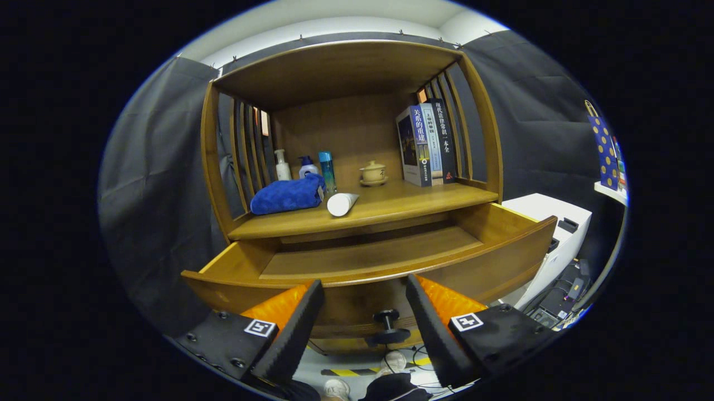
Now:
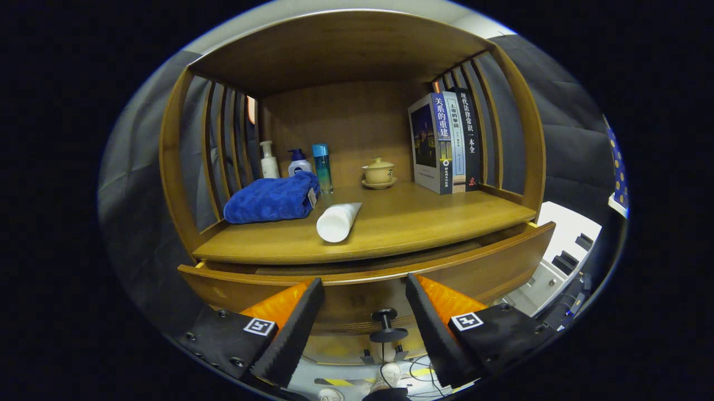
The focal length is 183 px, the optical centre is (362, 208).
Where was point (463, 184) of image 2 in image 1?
[440, 177]
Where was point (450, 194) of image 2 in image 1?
[430, 186]
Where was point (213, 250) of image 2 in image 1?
[245, 231]
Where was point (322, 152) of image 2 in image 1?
[327, 158]
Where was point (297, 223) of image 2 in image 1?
[311, 210]
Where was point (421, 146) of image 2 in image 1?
[407, 150]
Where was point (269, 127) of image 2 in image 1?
[281, 138]
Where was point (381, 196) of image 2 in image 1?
[375, 191]
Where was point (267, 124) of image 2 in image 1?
[279, 135]
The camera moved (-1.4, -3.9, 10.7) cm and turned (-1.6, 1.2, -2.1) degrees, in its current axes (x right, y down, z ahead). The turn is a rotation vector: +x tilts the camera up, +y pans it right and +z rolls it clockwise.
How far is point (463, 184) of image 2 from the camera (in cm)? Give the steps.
In image 1: (440, 177)
Lens distortion: too large to triangulate
Depth by eye ≈ 36.3 cm
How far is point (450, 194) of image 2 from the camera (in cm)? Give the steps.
In image 1: (430, 186)
Lens distortion: too large to triangulate
Depth by eye ≈ 36.0 cm
